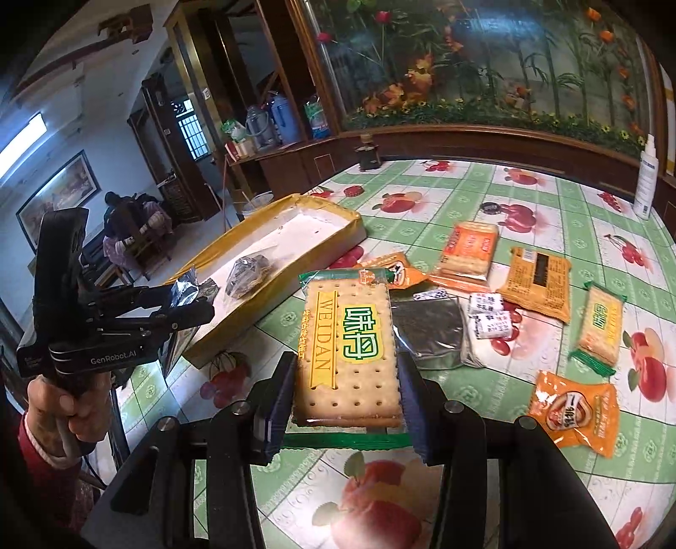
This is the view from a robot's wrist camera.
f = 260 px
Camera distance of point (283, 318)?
28.9 cm
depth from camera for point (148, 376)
27.1 cm
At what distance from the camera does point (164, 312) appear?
15.4 cm
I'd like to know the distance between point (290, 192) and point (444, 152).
103.9 cm
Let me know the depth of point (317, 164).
143.5 cm
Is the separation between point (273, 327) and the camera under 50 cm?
yep
